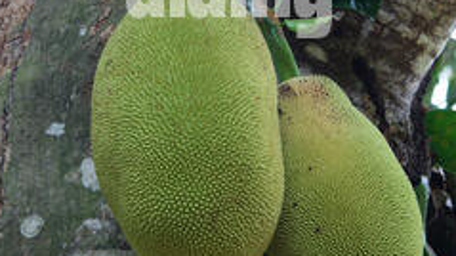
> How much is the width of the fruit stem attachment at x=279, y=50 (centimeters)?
approximately 2 cm
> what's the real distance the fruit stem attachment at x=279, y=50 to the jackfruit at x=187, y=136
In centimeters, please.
approximately 28 cm
